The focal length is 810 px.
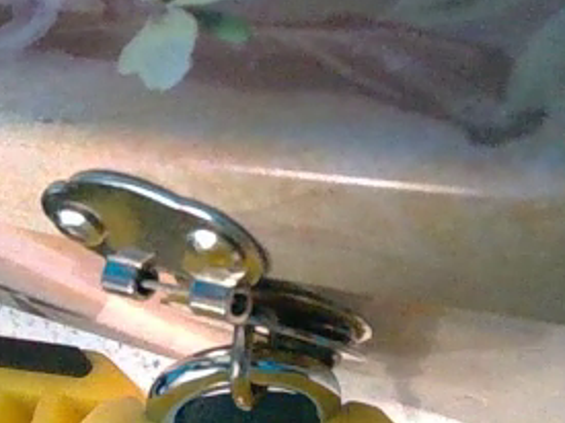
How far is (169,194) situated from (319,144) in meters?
0.016

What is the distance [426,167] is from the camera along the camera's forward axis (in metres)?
0.052

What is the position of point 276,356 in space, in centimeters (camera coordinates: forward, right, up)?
(8.6, -0.1, -1.5)

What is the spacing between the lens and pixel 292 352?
0.284ft

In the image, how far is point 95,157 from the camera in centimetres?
6.8

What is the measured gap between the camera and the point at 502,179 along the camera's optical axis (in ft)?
0.162

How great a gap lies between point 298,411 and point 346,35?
4.2 cm

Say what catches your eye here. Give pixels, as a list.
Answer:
- hasp (155,231)
- shackle (239,374)

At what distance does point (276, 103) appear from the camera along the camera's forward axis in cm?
6.0

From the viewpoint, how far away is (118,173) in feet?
0.224

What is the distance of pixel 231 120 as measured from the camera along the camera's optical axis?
0.200 ft

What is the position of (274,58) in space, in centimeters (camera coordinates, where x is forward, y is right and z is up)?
(6.2, -0.1, 1.2)

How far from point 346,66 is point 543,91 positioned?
1.4 centimetres

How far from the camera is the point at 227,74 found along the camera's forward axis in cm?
6.4
